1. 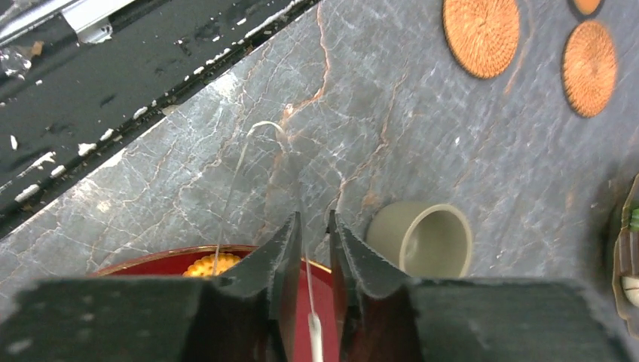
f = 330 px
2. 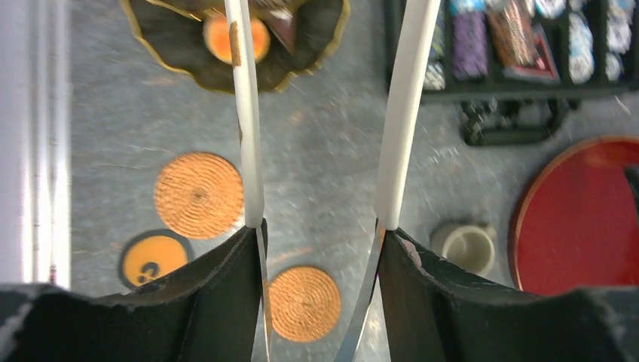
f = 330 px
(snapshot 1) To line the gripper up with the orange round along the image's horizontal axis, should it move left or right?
Right
